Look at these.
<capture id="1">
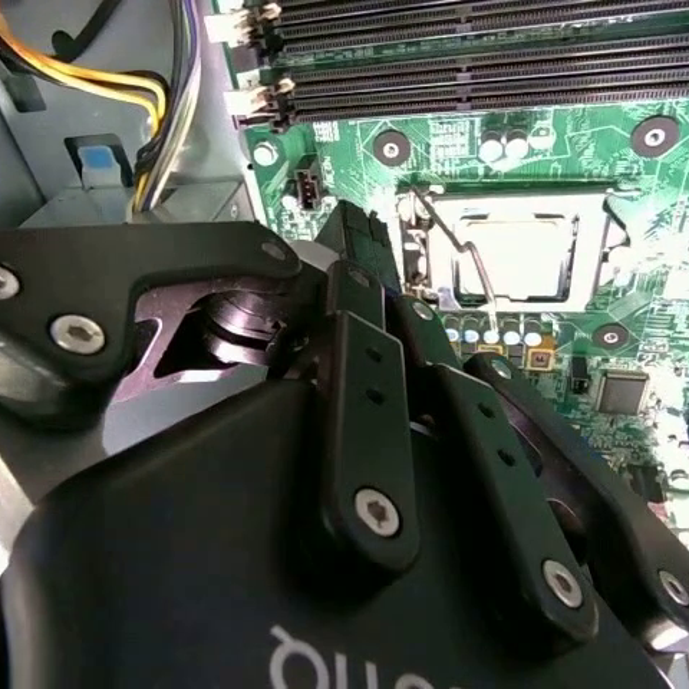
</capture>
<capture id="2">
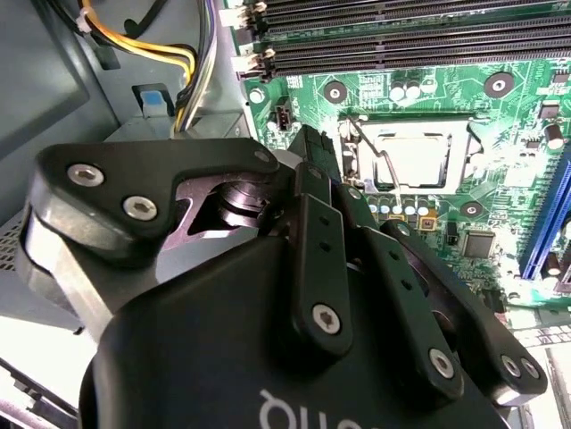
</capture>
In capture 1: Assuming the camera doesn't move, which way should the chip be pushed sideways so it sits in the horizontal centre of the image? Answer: Left
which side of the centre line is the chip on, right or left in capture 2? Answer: Right
